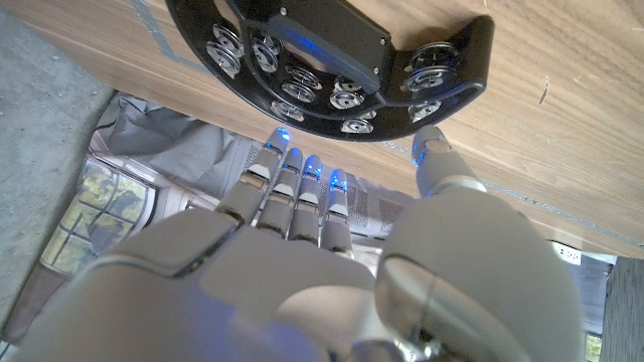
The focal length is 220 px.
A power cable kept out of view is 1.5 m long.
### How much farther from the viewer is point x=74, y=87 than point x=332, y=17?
About 279 millimetres.

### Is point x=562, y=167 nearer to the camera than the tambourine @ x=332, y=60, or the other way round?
The tambourine @ x=332, y=60.

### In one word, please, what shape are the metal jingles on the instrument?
Round

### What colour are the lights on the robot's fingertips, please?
The lights on the fingertips are blue.

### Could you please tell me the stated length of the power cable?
The power cable is stated to be 1.5 m long.

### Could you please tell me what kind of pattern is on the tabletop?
The tabletop has a wood grain pattern.

